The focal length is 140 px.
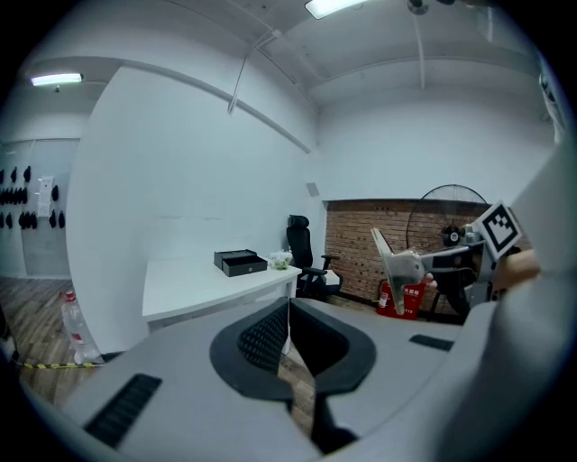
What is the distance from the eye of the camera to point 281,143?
149.8 centimetres

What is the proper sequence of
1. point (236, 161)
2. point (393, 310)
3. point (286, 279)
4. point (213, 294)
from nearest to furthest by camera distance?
point (213, 294)
point (286, 279)
point (236, 161)
point (393, 310)

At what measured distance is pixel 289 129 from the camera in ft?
4.90

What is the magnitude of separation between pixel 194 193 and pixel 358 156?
6.494ft

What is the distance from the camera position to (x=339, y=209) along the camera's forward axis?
1.99m

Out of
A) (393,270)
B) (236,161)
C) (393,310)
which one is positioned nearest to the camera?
(393,270)

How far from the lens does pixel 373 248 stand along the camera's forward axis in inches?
66.21

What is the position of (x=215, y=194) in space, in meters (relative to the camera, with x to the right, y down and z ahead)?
(-0.586, -0.291, 0.991)

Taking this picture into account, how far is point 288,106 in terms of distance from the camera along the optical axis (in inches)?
55.96

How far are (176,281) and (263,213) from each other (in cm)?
101.1

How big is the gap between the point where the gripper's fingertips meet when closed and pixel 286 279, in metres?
0.70

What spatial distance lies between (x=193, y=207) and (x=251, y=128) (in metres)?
0.97

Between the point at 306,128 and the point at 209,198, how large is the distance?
1.77 meters

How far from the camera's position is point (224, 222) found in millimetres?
1070

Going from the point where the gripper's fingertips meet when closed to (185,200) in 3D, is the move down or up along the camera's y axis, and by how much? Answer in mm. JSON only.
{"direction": "up", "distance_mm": 268}

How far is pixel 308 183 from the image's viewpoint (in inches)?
75.16

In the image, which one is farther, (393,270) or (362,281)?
(362,281)

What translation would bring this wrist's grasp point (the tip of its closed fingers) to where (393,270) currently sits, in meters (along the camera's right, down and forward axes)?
(0.179, 0.017, 0.093)

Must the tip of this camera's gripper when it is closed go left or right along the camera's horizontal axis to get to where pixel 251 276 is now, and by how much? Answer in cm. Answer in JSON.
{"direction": "left", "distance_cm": 21.1}

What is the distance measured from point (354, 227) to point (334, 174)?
0.83 m

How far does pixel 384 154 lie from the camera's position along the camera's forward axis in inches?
56.43

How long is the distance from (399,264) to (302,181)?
183.2 centimetres

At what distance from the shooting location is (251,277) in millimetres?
691

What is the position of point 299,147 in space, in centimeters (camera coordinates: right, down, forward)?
(16.0, -119.7, 177.3)

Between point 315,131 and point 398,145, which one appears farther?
point 315,131

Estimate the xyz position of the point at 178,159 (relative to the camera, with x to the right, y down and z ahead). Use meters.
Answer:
(-0.779, -0.506, 0.739)

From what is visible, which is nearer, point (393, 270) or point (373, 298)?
point (393, 270)
